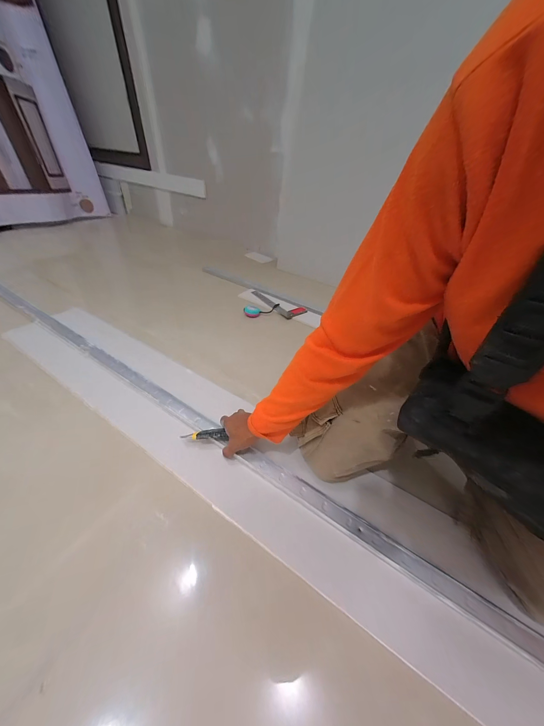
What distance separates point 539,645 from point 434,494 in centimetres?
22.0

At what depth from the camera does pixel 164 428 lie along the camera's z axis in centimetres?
59.5

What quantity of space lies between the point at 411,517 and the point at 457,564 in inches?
3.62

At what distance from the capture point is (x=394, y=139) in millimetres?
1171

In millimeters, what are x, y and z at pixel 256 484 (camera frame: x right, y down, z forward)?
(-35, 269, 523)

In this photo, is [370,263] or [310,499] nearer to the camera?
[370,263]

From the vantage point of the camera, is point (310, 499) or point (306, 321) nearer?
point (310, 499)

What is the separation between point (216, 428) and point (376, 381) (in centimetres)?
39.0

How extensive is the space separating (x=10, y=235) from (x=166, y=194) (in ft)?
4.03

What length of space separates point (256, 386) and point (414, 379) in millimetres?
457

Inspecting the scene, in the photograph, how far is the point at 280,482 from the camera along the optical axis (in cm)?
51.0

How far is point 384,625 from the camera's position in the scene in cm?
37.6

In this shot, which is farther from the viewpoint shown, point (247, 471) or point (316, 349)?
point (247, 471)

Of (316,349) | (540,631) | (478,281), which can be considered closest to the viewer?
(478,281)

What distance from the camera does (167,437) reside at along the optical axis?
580 millimetres

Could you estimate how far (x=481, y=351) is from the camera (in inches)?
7.55

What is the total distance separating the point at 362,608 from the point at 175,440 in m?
0.48

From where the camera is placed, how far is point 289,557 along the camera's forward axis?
0.43 metres

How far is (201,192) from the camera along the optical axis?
1.94 m

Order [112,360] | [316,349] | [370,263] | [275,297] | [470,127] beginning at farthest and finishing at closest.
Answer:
[275,297], [112,360], [316,349], [370,263], [470,127]

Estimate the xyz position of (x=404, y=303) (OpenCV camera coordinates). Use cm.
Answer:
(12.9, -5.8, 23.0)

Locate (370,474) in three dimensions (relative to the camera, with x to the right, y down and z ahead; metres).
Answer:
(0.232, 0.263, 0.556)

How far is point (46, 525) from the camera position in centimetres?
55.7
